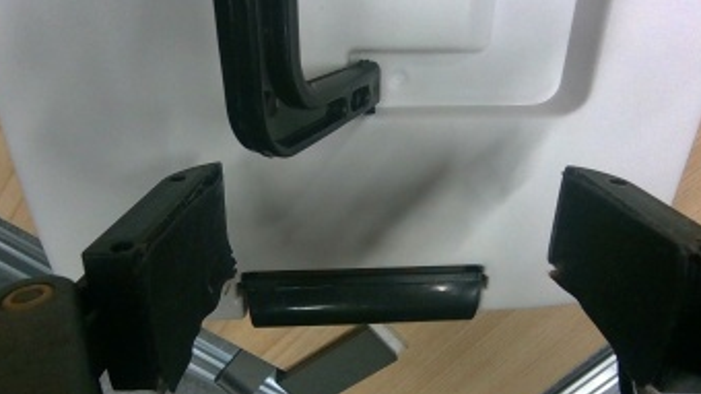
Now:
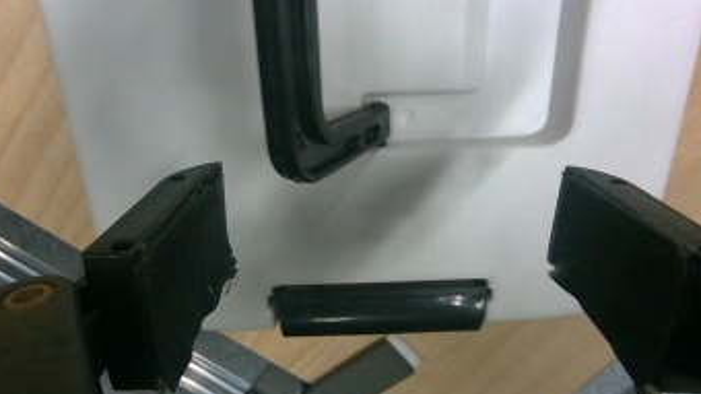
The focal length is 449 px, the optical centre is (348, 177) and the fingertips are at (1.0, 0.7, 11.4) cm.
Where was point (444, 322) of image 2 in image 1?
[435, 311]
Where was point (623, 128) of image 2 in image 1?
[645, 99]
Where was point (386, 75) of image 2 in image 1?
[376, 28]
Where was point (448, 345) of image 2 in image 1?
[434, 330]
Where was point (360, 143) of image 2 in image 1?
[345, 109]
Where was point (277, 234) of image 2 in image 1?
[244, 215]
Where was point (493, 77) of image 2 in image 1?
[502, 35]
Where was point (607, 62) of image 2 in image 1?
[633, 20]
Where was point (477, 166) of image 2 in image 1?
[479, 138]
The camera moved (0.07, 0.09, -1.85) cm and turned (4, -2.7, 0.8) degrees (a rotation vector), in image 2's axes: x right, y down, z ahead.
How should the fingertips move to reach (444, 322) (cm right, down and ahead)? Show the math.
In image 1: (435, 311)
Lens distortion: small
Without the rotation = (435, 311) rotated by (-4, 2.7, -0.8) degrees = (462, 346)
Disparity in y = 346 − 322 = 24 px
Pixels from centre = 346 − 177 = 169 px
Depth = (focal length × move down − pixels from centre × move ahead) ÷ disparity = (449 × 0.09 − 169 × (-1.85)) ÷ 24 = (40.41 − (-312.65)) ÷ 24 = 353.06 ÷ 24 = 14.7 cm
Right of the camera = (x − centre x) × depth ÷ focal length = (444 − 348) × 14.7 ÷ 449 = 3.1 cm
Down from the camera = (y − centre y) × depth ÷ focal length = (322 − 177) × 14.7 ÷ 449 = 4.7 cm
Offset = (right, down, depth) − fingertips = (3.1, 4.7, 14.7) − (1.0, 0.7, 11.4) = (2.1, 4.0, 3.3) cm
Would closing now pinch that exact spot? no
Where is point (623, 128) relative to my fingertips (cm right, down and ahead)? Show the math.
In image 1: (645, 99)
Lens distortion: small
Without the rotation = (645, 99) rotated by (-4, 2.7, -0.8) degrees = (672, 125)
Disparity in x = 672 − 623 = 49 px
Pixels from centre = 672 − 348 = 324 px
Depth = (focal length × move right − pixels from centre × move ahead) ÷ disparity = (449 × 0.07 − 324 × (-1.85)) ÷ 49 = (31.43 − (-599.4)) ÷ 49 = 630.83 ÷ 49 = 12.9 cm
Right of the camera = (x − centre x) × depth ÷ focal length = (623 − 348) × 12.9 ÷ 449 = 7.9 cm
Down from the camera = (y − centre y) × depth ÷ focal length = (128 − 177) × 12.9 ÷ 449 = -1.4 cm
Offset = (right, down, depth) − fingertips = (7.9, -1.4, 12.9) − (1.0, 0.7, 11.4) = (6.9, -2.1, 1.5) cm
Would closing now pinch that exact spot? no
